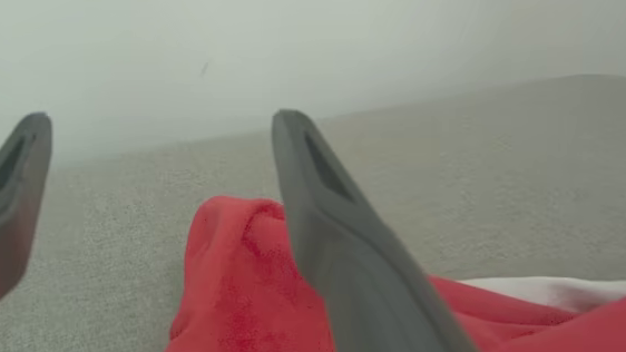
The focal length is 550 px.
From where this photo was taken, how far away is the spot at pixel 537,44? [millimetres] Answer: Around 813 millimetres.
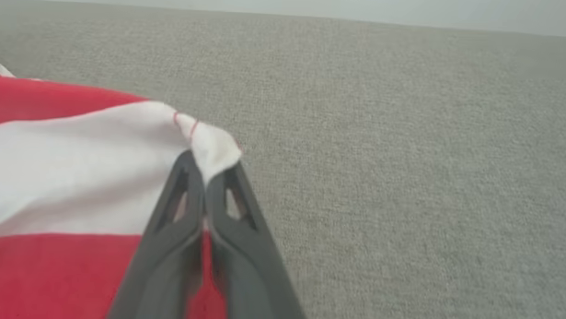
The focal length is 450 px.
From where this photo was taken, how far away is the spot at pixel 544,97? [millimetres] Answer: Around 314 millimetres.
